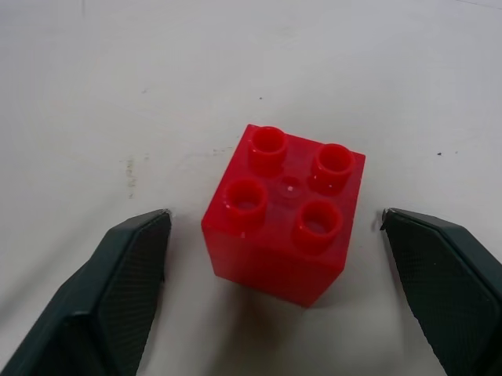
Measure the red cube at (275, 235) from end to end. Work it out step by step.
Real span ≈ 4.4 cm
Edges: (257, 289), (308, 140)
Span in the image = √((308 − 257)² + (289 − 140)²) = 157 px
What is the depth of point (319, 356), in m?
0.082
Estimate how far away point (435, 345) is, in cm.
7.1
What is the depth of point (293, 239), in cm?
6.7
